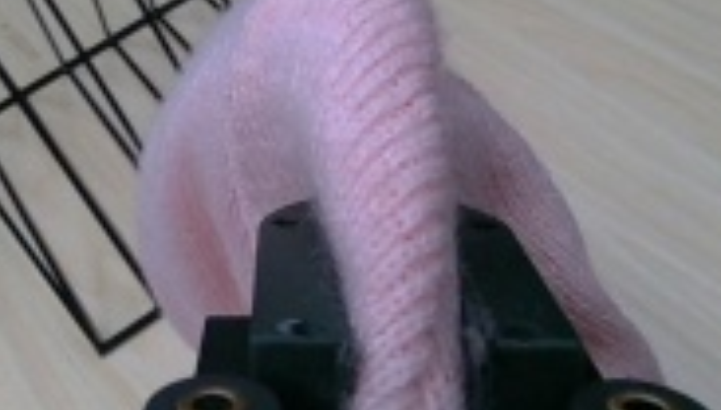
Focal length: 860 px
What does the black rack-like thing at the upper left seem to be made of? It seems to be made of thin metal wire with a black coating.
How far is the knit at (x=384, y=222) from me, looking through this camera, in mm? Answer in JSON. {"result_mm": 83}
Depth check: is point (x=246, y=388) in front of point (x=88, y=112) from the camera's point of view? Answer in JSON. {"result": true}
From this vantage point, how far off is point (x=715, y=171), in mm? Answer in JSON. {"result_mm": 388}
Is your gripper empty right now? No, it has something soft between its jaws.
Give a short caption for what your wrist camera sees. Gripper holding pink fabric
